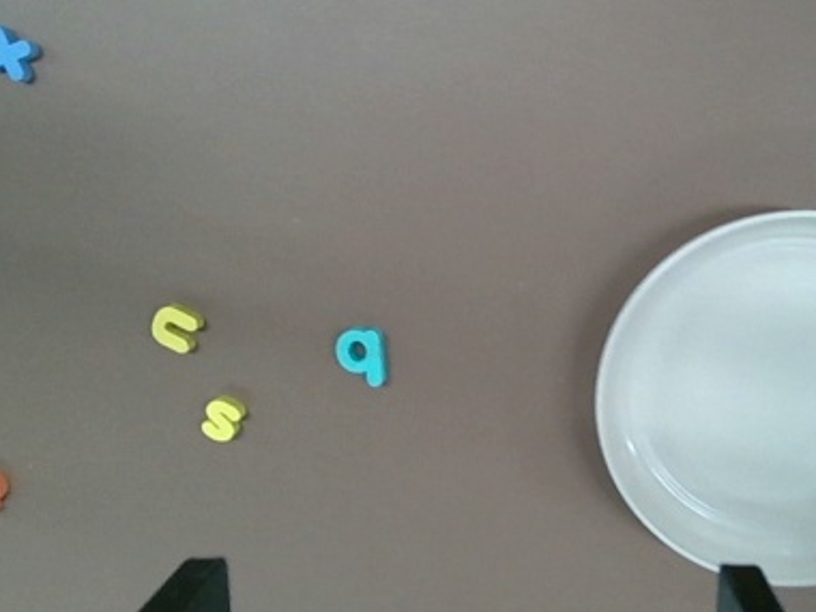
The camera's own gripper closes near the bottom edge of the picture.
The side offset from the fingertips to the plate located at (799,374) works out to 15.1cm right.
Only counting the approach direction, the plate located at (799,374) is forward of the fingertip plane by 26.7cm.
